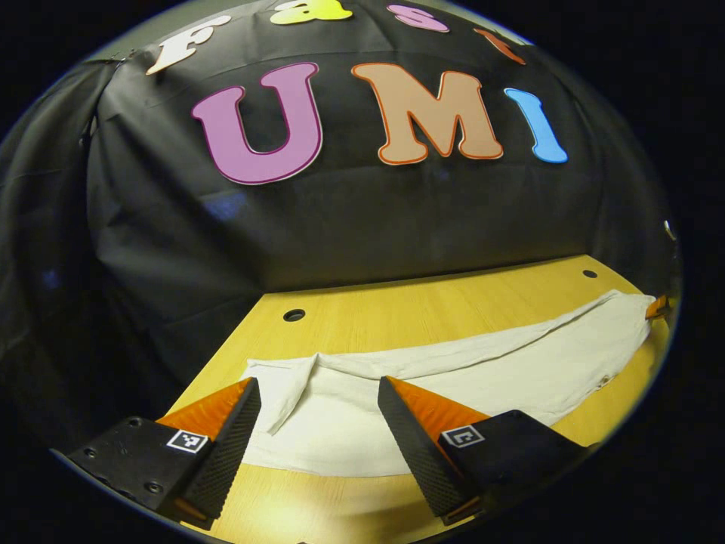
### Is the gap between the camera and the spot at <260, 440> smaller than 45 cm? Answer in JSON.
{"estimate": true}

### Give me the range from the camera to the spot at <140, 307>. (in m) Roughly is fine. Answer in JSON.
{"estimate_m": 0.48}

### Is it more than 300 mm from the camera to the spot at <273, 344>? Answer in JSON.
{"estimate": true}

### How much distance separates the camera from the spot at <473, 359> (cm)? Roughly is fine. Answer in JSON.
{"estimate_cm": 31}

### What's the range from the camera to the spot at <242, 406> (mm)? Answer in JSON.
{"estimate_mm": 92}

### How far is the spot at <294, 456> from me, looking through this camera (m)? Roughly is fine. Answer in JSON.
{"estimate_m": 0.19}

